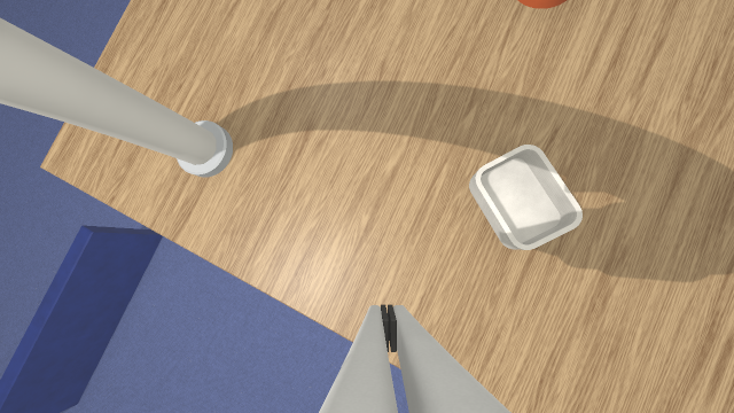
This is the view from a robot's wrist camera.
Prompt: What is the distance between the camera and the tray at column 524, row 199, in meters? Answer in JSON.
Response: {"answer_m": 0.391}

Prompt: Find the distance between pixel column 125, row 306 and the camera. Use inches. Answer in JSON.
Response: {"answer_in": 51.3}

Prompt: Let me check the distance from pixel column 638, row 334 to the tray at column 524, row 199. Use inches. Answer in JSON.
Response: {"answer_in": 8.2}

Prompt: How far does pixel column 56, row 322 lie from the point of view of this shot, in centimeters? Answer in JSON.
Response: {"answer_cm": 105.2}

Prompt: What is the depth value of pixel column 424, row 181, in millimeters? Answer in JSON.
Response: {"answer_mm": 417}

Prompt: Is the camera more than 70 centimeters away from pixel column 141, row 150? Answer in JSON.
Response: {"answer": false}

